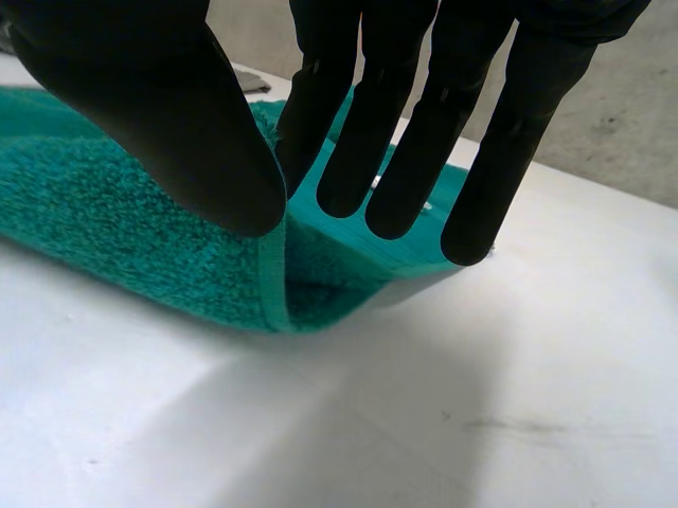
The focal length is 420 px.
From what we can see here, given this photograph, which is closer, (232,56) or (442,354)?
(442,354)

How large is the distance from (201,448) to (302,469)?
0.117ft

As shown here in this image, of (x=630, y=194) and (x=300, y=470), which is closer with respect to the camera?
(x=300, y=470)

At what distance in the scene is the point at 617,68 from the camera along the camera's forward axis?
500mm

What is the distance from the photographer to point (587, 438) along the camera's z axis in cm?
17.8

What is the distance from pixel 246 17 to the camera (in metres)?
0.779

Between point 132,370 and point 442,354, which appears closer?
point 132,370

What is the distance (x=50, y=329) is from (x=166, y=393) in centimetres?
5.9

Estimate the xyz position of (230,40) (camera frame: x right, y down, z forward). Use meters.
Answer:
(-0.207, -0.415, 0.819)

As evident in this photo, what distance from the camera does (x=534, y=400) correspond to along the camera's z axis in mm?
189

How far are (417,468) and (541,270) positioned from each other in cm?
19.1

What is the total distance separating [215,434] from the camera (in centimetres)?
14.8

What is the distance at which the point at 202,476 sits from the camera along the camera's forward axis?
0.446 feet

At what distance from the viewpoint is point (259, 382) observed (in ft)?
0.548

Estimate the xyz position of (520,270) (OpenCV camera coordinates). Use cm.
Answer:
(12.6, 1.4, 28.3)

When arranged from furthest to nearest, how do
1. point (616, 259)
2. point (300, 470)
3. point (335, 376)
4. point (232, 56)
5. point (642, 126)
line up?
point (232, 56) → point (642, 126) → point (616, 259) → point (335, 376) → point (300, 470)

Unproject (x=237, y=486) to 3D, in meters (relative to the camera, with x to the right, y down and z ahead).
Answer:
(-0.032, 0.077, 0.135)

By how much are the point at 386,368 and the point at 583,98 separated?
515mm

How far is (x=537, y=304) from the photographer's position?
0.833 feet

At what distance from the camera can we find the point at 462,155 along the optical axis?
0.530 m

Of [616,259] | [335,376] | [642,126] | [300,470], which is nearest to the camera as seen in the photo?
[300,470]

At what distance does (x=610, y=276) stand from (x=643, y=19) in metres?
0.364

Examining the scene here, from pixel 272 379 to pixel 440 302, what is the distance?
10.9 centimetres
